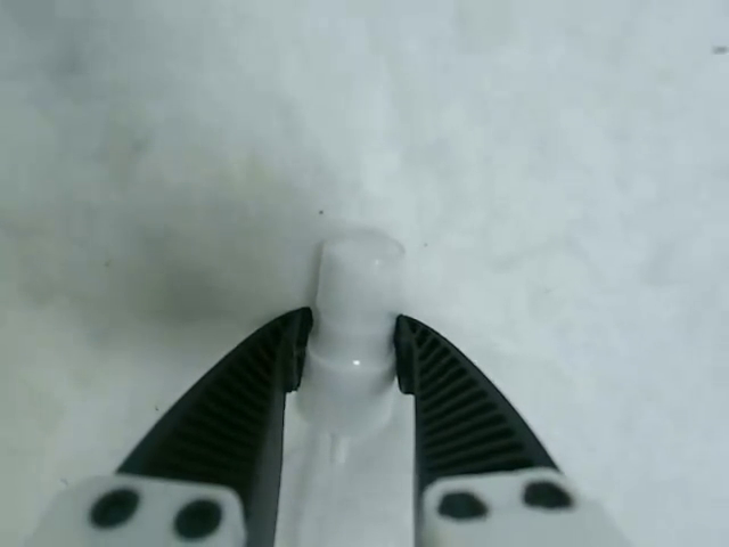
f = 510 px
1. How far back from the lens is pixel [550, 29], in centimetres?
12.8 cm
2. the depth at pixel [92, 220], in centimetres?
14.0 cm
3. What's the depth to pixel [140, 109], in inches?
5.1 in
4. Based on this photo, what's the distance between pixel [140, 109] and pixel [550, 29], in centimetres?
10.4 cm
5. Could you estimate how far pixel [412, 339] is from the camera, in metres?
0.125 m
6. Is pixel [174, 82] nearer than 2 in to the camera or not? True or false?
false
